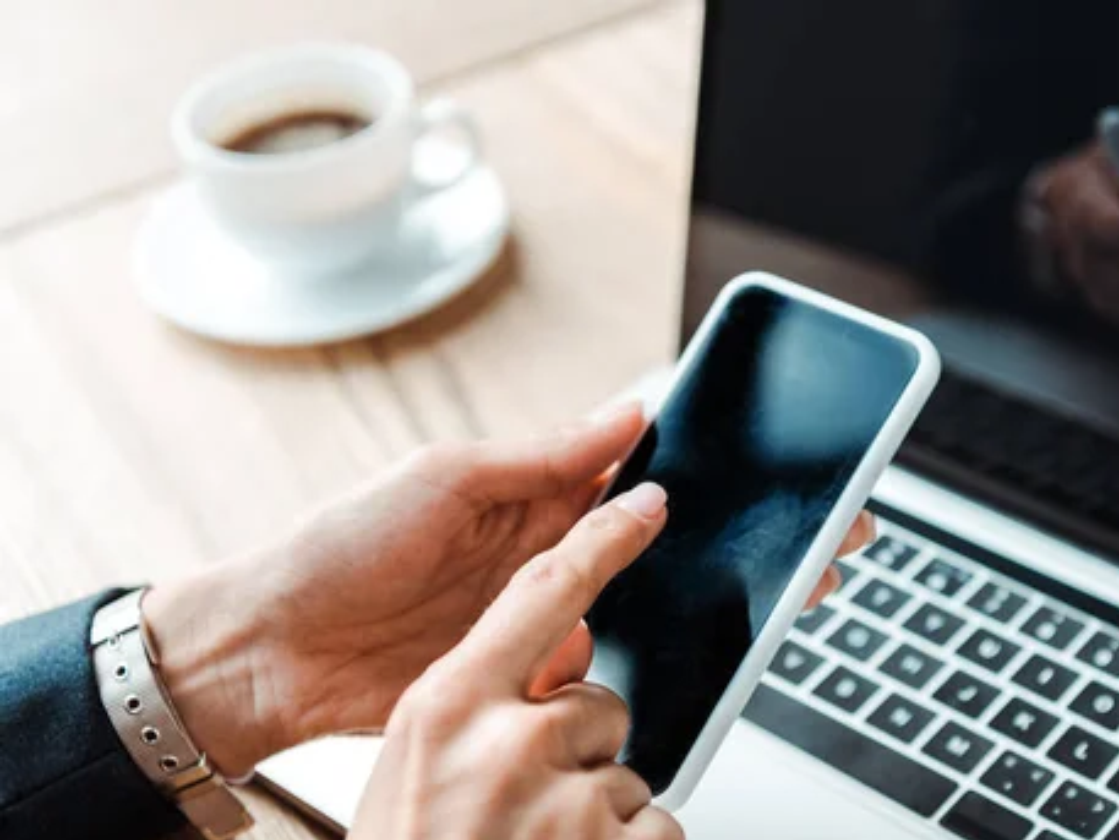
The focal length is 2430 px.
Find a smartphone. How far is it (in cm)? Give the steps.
Position in the image: (745, 508)
Edge pixels: (637, 772), (838, 302)
Size in pixels = √((838 − 637)² + (772 − 302)²) = 511 px
Real size ≈ 14.3 cm
Depth = focal length × real size / size in pixels = 2430 × 14.3 / 511 = 68.0 cm
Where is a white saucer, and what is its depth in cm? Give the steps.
Position in the image: (314, 307)
Edge pixels: (138, 287), (500, 248)
Size in pixels = √((500 − 138)² + (287 − 248)²) = 364 px
Real size ≈ 13.3 cm
Depth = focal length × real size / size in pixels = 2430 × 13.3 / 364 = 88.8 cm
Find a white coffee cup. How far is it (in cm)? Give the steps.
Position in the image: (321, 177)
Edge pixels: (179, 155), (478, 148)
Size in pixels = √((478 − 179)² + (155 − 148)²) = 299 px
Real size ≈ 10.6 cm
Depth = focal length × real size / size in pixels = 2430 × 10.6 / 299 = 86.1 cm
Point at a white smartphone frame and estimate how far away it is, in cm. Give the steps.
Position in the image: (828, 527)
Edge pixels: (672, 811), (853, 307)
Size in pixels = √((853 − 672)² + (811 − 307)²) = 536 px
Real size ≈ 14.5 cm
Depth = focal length × real size / size in pixels = 2430 × 14.5 / 536 = 65.7 cm
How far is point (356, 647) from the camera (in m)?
0.734
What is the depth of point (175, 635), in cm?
70.7
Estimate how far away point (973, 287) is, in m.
0.772
